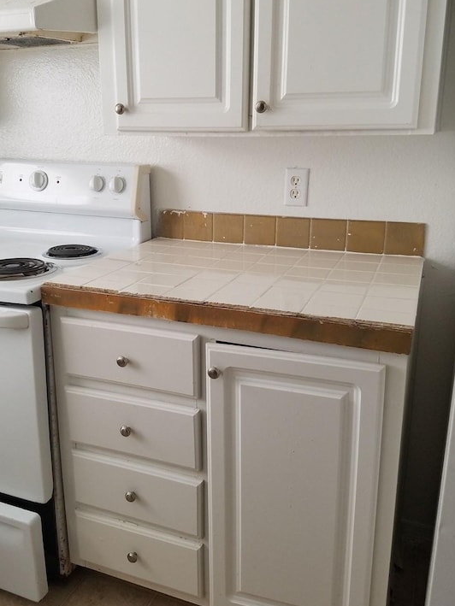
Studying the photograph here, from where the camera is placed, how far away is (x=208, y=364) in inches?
50.7

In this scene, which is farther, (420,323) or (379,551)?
(420,323)

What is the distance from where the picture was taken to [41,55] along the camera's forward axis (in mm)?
1963

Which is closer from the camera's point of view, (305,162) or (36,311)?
(36,311)

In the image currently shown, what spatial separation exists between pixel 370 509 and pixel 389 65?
0.98 meters

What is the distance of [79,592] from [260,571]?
61 cm

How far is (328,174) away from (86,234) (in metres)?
0.82

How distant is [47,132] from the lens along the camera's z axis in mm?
2031

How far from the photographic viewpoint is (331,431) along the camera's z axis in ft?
4.01

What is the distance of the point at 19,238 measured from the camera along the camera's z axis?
2023 mm

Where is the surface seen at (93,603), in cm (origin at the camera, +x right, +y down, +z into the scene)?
(-38, 85, 165)

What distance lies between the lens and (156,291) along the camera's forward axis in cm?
134

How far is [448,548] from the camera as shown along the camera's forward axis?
117cm

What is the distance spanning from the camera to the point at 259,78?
4.59ft

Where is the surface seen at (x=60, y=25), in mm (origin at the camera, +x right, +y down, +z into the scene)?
(-421, -699, 1436)

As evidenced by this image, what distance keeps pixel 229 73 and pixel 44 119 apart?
881 mm

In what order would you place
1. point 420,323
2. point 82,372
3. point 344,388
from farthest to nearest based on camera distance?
point 420,323 → point 82,372 → point 344,388

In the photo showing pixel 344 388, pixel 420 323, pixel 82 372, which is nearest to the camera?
pixel 344 388

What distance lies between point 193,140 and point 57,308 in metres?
0.74

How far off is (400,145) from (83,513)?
1.34 meters

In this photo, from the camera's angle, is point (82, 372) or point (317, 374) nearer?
point (317, 374)

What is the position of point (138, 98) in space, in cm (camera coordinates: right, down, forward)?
(-24, -55, 154)

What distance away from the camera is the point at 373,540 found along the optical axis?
50.1 inches
